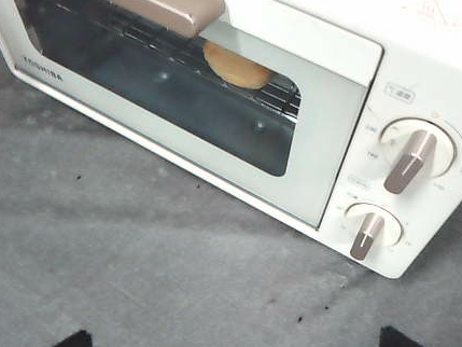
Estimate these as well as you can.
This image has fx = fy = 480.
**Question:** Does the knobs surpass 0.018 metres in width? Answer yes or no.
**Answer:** yes

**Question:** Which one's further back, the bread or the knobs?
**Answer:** the bread

